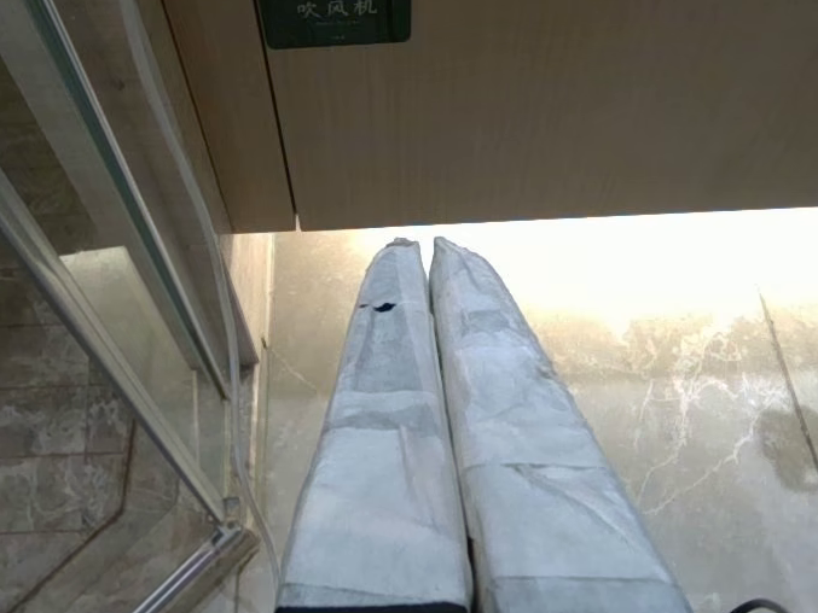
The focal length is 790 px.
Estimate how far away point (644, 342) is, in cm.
71.1
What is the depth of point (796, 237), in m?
0.76
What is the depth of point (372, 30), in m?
0.47
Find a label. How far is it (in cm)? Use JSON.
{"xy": [332, 12], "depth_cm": 46.1}
